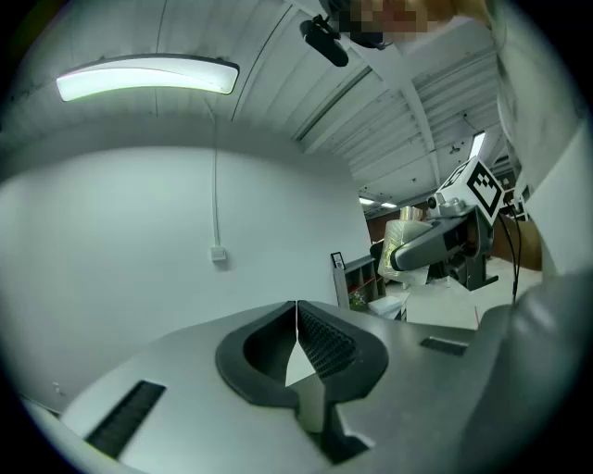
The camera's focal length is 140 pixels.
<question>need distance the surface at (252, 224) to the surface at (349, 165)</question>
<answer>about 197.5 centimeters</answer>
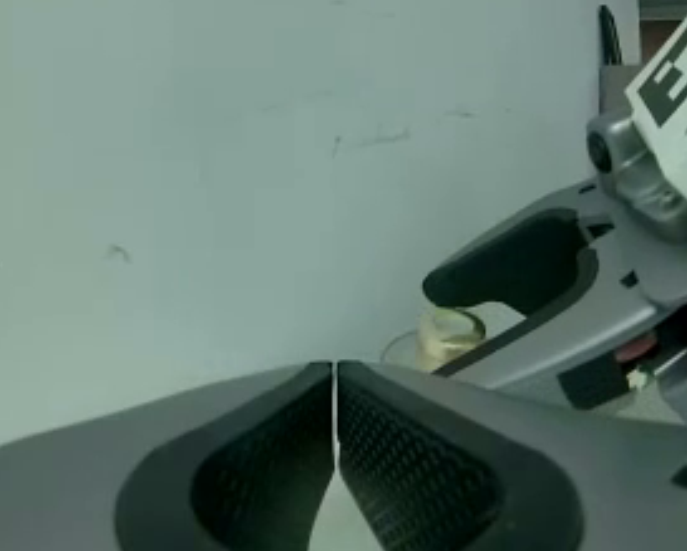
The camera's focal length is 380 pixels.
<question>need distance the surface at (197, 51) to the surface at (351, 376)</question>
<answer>about 18.0 centimeters</answer>
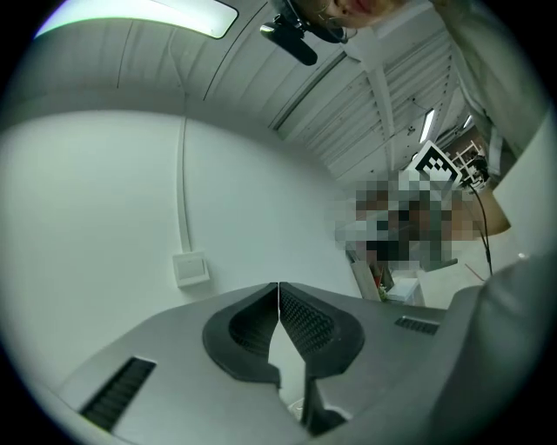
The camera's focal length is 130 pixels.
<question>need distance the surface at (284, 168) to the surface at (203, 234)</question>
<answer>about 76.5 centimeters</answer>
